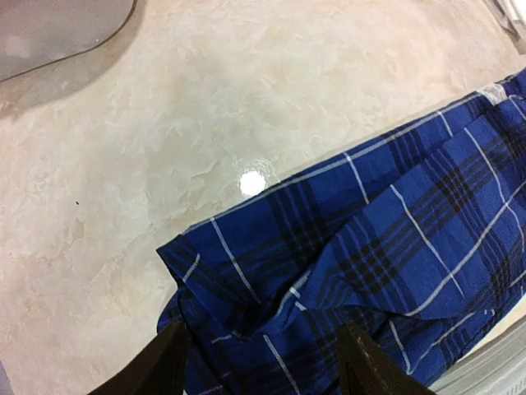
- the plaid shirt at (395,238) left or right of hand: Right
- fingertips to the plaid shirt along approach axis: 10.1 cm
